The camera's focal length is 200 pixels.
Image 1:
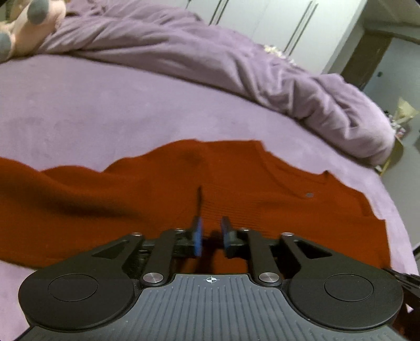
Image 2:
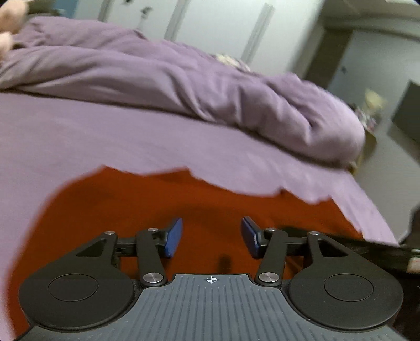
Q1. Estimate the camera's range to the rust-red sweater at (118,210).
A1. Approximately 18.6 centimetres.

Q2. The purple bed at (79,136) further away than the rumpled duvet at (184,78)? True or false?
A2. false

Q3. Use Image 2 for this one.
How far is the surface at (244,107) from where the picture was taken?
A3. 48.3 centimetres, roughly.

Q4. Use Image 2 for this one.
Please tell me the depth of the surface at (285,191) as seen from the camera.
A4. About 32.1 centimetres.

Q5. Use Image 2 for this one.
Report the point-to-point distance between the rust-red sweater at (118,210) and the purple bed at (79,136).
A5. Straight line: 18.7 centimetres.

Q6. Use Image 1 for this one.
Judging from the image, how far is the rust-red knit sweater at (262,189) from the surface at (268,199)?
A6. 2.1 centimetres or so.

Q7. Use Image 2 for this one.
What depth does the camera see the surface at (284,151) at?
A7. About 50.4 centimetres.

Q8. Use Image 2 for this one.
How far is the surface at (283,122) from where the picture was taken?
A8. Roughly 47.1 centimetres from the viewpoint.

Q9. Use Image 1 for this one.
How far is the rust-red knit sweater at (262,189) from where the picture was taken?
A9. Around 25.2 centimetres.

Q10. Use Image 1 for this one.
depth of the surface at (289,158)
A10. I'd estimate 35.6 centimetres.

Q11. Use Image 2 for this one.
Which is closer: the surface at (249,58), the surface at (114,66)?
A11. The surface at (114,66) is nearer the lens.

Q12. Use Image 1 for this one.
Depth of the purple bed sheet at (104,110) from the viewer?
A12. It's roughly 27.0 centimetres from the lens.

